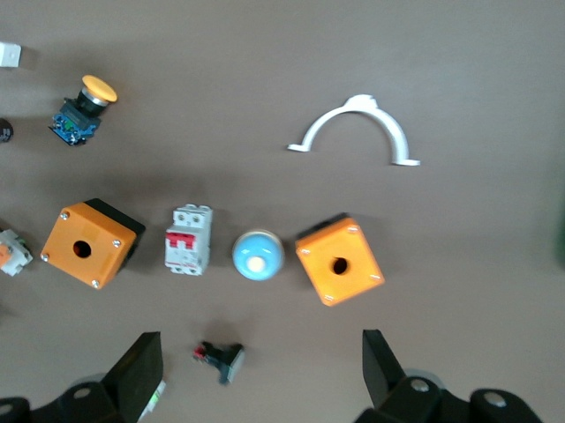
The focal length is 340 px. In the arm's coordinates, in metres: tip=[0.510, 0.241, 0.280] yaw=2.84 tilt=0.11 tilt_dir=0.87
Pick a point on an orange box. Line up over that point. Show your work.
Orange box: pixel (334, 253)
Where the gripper would land: (283, 212)
Offset right in the image ≈ 0.058 m
Offset up in the image ≈ -0.034 m
Image right, in the arm's axes = (cos(yaw), sin(yaw)) = (cos(2.84), sin(2.84)) = (-0.955, 0.297)
Image up, in the arm's axes = (-sin(yaw), cos(yaw)) = (-0.297, -0.955)
Move = offset right × image right + offset up × image up = 0.058 × (-0.955, 0.297) + (-0.034) × (-0.297, -0.955) = (-0.045, 0.050) m
Goal = tip + move = (0.510, 0.241) + (-0.045, 0.050) = (0.465, 0.291) m
Length of the move = √((-0.045)² + 0.050²) = 0.067 m
Already lined up (within 0.02 m)? 0.067 ≥ 0.02, so no
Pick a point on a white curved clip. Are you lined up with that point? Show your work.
White curved clip: pixel (362, 103)
Where the gripper would land: (283, 212)
Offset right in the image ≈ 0.093 m
Offset up in the image ≈ 0.131 m
Image right, in the arm's axes = (cos(yaw), sin(yaw)) = (cos(2.84), sin(2.84)) = (-0.955, 0.297)
Image up, in the arm's axes = (-sin(yaw), cos(yaw)) = (-0.297, -0.955)
Move = offset right × image right + offset up × image up = 0.093 × (-0.955, 0.297) + 0.131 × (-0.297, -0.955) = (-0.128, -0.097) m
Goal = tip + move = (0.510, 0.241) + (-0.128, -0.097) = (0.382, 0.144) m
Length of the move = √((-0.128)² + (-0.097)²) = 0.161 m
Lined up (within 0.02 m)? 0.161 ≥ 0.02, so no
